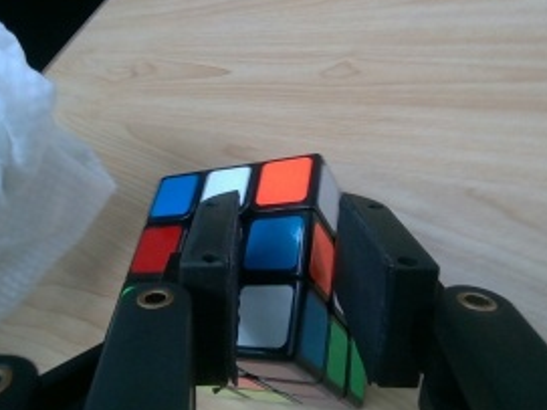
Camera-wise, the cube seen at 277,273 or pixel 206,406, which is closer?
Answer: cube seen at 277,273
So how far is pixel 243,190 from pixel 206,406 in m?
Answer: 0.079
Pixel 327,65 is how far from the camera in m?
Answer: 0.224
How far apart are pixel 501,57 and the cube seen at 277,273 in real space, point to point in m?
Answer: 0.145
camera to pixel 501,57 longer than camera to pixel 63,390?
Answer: yes
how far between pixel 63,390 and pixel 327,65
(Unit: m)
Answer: 0.198
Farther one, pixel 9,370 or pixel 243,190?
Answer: pixel 243,190
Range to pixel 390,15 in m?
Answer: 0.227
